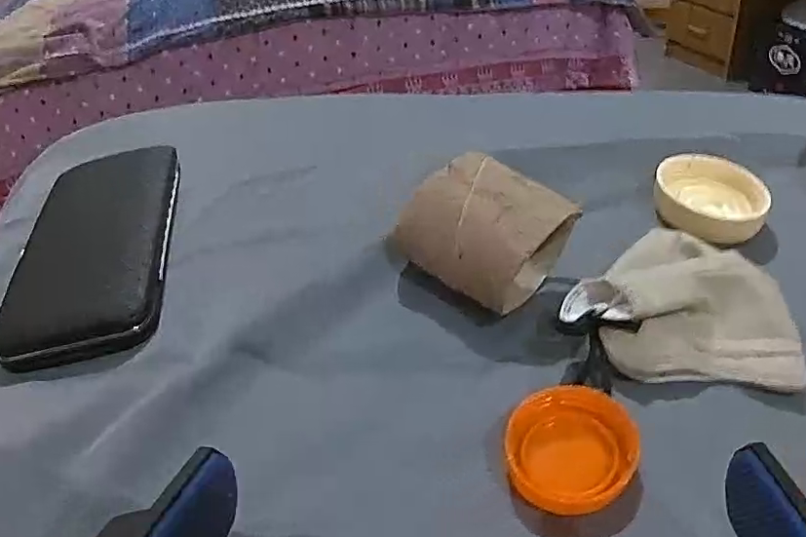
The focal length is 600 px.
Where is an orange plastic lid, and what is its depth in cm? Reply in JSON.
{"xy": [572, 445], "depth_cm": 17.8}
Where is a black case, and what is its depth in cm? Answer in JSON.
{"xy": [85, 291], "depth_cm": 21.2}
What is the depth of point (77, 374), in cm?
19.4
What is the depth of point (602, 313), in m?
0.204
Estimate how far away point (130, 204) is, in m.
0.261
